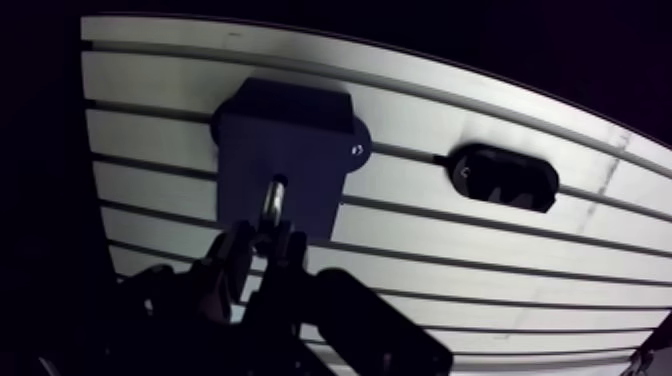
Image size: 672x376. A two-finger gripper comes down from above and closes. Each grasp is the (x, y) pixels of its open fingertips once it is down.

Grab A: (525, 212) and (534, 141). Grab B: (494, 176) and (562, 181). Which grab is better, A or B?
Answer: A

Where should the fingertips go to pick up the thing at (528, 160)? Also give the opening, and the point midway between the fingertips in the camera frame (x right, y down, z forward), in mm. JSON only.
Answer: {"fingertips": [[501, 213], [510, 136]], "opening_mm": 71, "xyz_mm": [140, -17, 286]}

